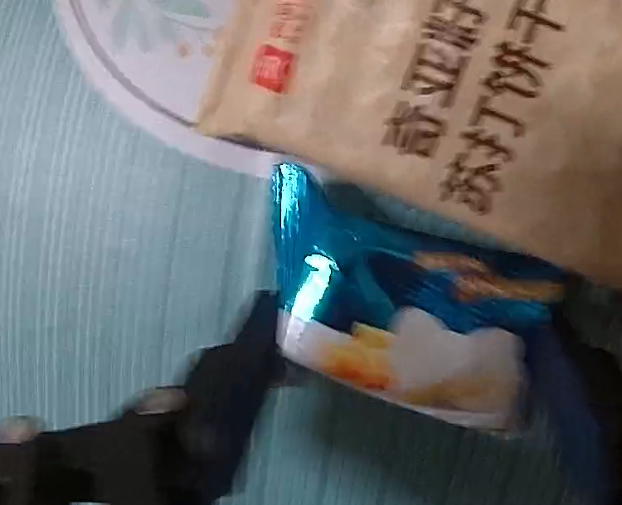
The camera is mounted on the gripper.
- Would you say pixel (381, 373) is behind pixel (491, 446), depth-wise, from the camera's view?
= no
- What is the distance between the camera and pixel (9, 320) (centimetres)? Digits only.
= 13.9
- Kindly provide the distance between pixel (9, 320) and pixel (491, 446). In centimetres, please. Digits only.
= 14.2
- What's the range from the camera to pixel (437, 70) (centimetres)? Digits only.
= 7.6
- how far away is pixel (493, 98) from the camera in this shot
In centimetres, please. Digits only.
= 7.5
